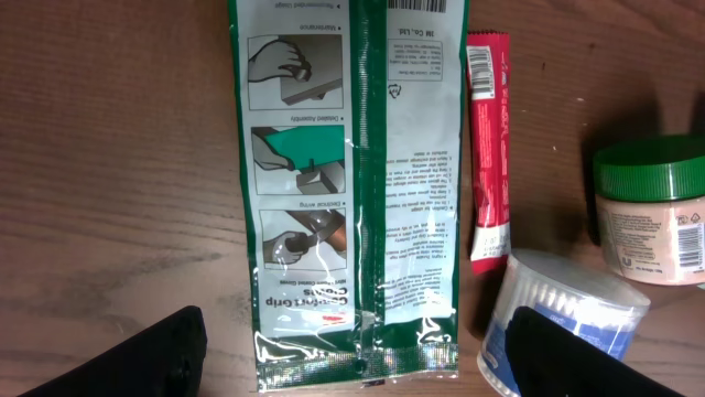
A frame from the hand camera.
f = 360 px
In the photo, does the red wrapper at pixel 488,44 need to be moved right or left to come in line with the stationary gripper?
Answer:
left
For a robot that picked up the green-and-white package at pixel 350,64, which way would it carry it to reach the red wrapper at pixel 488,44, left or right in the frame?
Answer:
right
